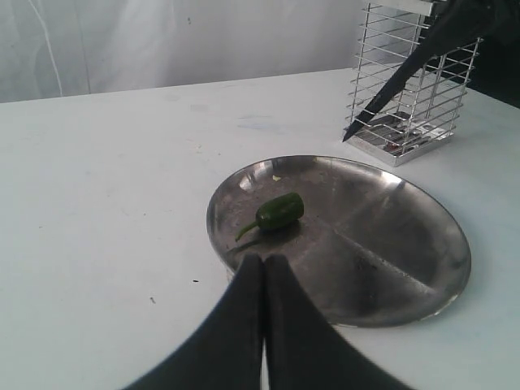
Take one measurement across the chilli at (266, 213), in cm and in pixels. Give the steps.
Physical span ≈ 2.7 cm
Edges: (263, 204), (272, 230)
Span in pixels = sqrt((272 - 263)^2 + (230 - 204)^2) = 28 px
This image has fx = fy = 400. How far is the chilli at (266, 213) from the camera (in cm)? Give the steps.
Distance = focal length * physical span / span in pixels = 400 * 2.7 / 28 = 38.6 cm
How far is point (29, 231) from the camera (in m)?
0.376
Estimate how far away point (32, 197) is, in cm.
42.3
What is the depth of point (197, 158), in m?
0.522
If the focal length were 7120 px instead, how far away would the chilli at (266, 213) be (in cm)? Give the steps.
Distance = focal length * physical span / span in pixels = 7120 * 2.7 / 28 = 686.6 cm
